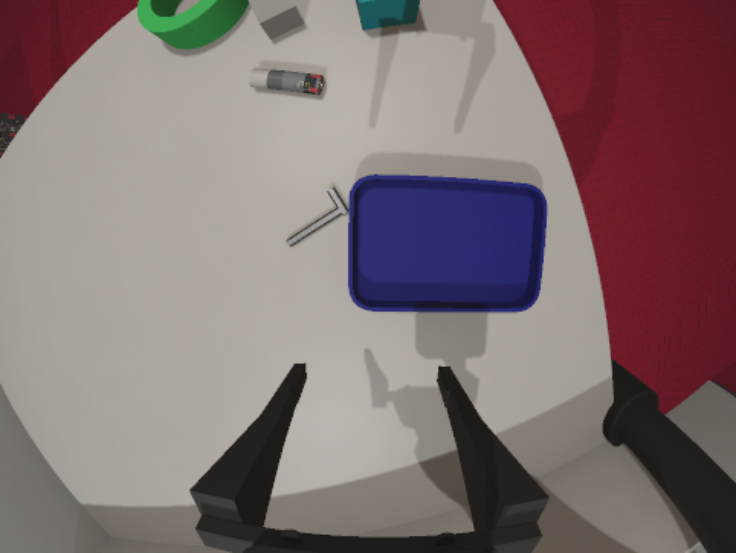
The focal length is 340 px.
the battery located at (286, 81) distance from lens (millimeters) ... 247
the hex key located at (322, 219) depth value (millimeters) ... 282
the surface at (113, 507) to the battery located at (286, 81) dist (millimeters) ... 780
